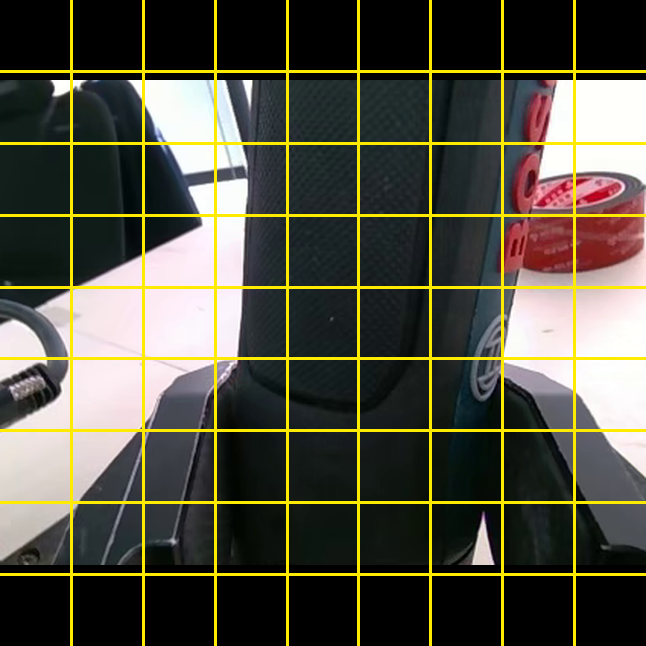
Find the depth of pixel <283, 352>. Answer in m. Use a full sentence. The distance from the camera to pixel <283, 352> comes out to 0.073 m.
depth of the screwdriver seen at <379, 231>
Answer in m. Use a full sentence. Judging by eye, the screwdriver seen at <379, 231> is 0.065 m from the camera.
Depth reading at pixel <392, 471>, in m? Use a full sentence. The camera sees pixel <392, 471> at a depth of 0.072 m.
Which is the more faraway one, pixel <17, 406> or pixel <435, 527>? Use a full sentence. Of pixel <17, 406> and pixel <435, 527>, the one sitting further away is pixel <17, 406>.
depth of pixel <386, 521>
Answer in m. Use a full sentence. Pixel <386, 521> lies at roughly 0.074 m from the camera.
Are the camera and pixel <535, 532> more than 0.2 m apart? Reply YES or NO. NO.
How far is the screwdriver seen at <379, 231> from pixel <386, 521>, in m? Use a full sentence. The distance from the screwdriver seen at <379, 231> to pixel <386, 521> is 0.036 m.
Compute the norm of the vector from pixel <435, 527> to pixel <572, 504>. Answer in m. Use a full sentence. A straight line from pixel <435, 527> to pixel <572, 504> would be 0.020 m long.
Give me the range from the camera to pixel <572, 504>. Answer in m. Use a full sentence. The z-distance from the camera to pixel <572, 504> is 0.061 m.
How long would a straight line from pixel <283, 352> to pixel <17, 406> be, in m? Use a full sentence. The real-world distance between pixel <283, 352> and pixel <17, 406> is approximately 0.103 m.
